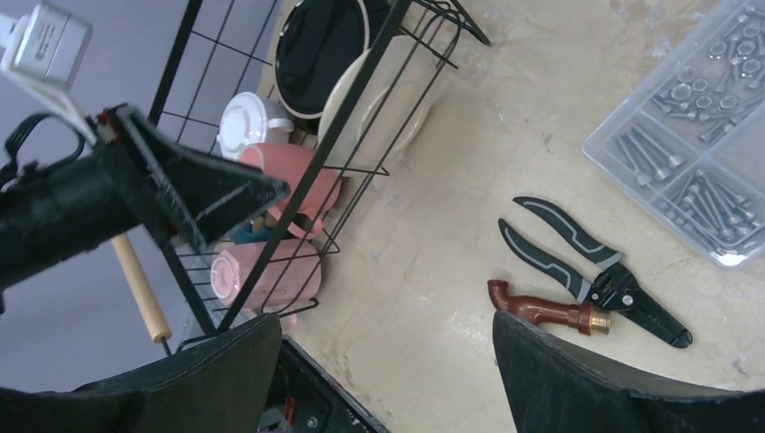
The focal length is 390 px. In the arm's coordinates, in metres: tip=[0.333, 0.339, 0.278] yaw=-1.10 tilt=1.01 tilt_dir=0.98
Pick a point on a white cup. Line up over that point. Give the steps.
White cup: at (256, 122)
Spot straight below the gripper: (558, 284)
Error right in the picture ≈ -0.350 m
Error up in the picture ≈ 0.206 m
Picture right, in the arm's axes = (cos(yaw), sin(yaw)) = (cos(-1.10), sin(-1.10)) = (0.454, -0.891)
Picture up, in the arm's axes = (-sin(yaw), cos(yaw)) = (0.891, 0.454)
Move = error right × picture right + error up × picture up = -0.350 × (0.454, -0.891) + 0.206 × (0.891, 0.454) = (0.025, 0.405) m
Target = tip + move = (0.333, 0.339) + (0.025, 0.405) = (0.358, 0.744) m
Distance to move = √(0.025² + 0.405²) = 0.406 m
Lined up before moving (within 0.02 m)? 0.406 ≥ 0.02, so no
